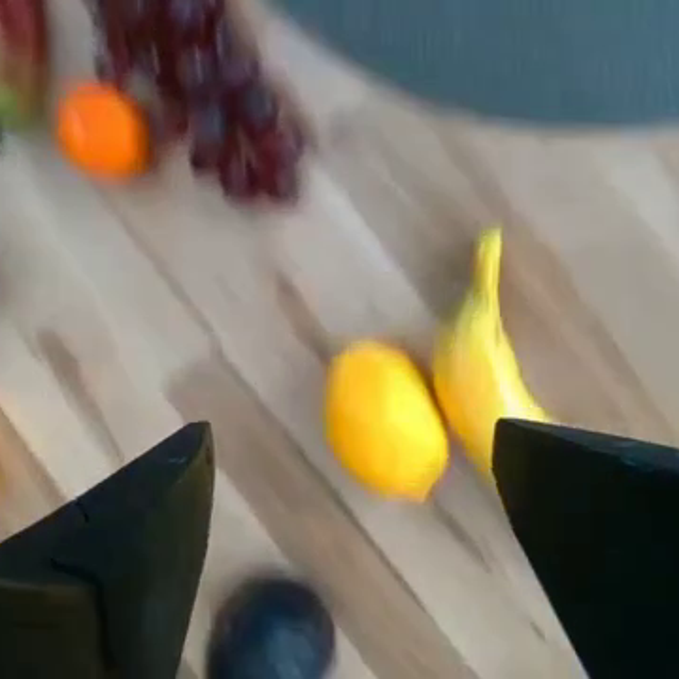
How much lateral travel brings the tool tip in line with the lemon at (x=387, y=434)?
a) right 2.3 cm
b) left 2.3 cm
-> a
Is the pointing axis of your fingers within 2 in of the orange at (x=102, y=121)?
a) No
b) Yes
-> a
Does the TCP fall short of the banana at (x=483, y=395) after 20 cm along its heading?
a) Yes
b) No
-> b
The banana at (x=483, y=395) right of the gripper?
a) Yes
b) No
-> a
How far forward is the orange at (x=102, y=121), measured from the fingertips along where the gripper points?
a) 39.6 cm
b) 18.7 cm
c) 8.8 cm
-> b
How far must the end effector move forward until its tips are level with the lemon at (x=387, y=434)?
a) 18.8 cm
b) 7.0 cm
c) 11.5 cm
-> c
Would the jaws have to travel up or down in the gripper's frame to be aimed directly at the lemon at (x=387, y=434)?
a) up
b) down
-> b
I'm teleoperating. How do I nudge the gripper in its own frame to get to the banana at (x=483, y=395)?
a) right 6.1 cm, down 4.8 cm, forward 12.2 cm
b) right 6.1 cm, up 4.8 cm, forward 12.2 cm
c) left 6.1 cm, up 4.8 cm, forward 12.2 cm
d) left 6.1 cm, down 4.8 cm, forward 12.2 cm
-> a
